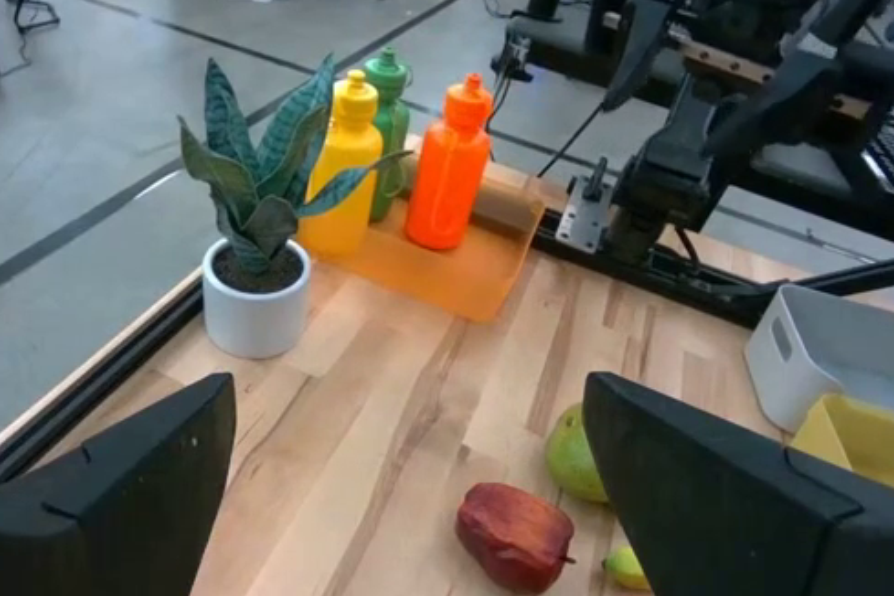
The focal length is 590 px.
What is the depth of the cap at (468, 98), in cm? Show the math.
Real span ≈ 5.0 cm
Edge pixels: (468, 75), (468, 125)
Span in the image = 125 - 75 = 50 px
Distance from the camera = focal length × real span / span in the image = 590 × 5.0 / 50 = 59.0 cm
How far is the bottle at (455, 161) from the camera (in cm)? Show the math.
Real span ≈ 6.7 cm
Edge pixels: (422, 154), (482, 167)
Span in the image = √((482 - 422)² + (167 - 154)²) = 61 px
Distance from the camera = focal length × real span / span in the image = 590 × 6.7 / 61 = 64.8 cm
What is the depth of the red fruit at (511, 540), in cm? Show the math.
Real span ≈ 6.2 cm
Edge pixels: (492, 579), (534, 495)
Span in the image = √((534 - 492)² + (579 - 495)²) = 94 px
Distance from the camera = focal length × real span / span in the image = 590 × 6.2 / 94 = 38.9 cm
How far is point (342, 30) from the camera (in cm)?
381.1
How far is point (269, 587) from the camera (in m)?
0.39
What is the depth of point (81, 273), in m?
1.81
